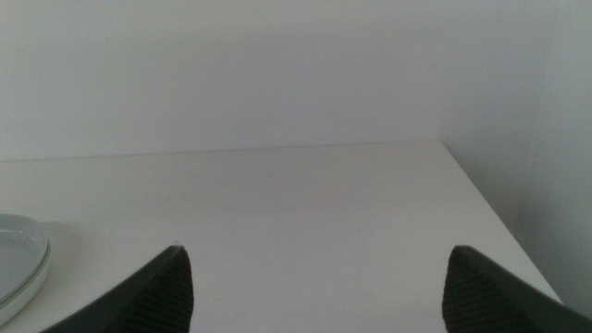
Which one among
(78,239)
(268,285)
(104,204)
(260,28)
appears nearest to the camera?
(268,285)

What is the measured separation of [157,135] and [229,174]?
0.150 m

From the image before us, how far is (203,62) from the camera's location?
22.64 inches

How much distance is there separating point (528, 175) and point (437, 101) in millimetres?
198

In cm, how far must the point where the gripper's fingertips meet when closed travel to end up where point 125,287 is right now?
5.2

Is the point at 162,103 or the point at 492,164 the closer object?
the point at 162,103

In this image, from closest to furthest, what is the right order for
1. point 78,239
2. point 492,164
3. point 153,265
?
point 153,265 → point 78,239 → point 492,164

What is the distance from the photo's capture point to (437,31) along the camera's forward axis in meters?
0.568

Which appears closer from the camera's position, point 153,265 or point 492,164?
point 153,265

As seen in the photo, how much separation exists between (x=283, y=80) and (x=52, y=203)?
331 millimetres

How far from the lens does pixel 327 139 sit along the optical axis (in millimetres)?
631

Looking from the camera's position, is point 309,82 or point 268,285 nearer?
point 268,285

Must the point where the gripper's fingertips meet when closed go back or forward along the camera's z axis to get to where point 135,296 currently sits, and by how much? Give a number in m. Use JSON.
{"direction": "back", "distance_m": 0.032}

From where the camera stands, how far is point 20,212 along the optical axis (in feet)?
1.604

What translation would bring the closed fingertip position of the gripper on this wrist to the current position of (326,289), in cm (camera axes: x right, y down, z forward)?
(2.0, 7.7, 25.1)

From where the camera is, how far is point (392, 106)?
613mm

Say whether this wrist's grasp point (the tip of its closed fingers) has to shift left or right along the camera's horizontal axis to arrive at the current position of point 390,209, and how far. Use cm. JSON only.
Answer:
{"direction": "right", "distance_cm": 10.1}

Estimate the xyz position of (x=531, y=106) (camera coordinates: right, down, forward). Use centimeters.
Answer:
(34.5, -8.6, 61.7)

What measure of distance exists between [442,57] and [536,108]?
0.551 feet

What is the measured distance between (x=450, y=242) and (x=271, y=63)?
32.6cm

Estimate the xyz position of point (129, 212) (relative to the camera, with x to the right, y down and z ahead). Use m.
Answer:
(-0.193, 0.054, 0.484)

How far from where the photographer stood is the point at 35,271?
383 millimetres

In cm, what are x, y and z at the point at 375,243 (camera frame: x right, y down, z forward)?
(7.9, 7.9, 42.3)

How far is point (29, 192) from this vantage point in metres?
0.527

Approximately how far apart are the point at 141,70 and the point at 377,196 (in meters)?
0.361

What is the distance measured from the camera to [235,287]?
14.72 inches

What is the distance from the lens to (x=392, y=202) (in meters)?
0.490
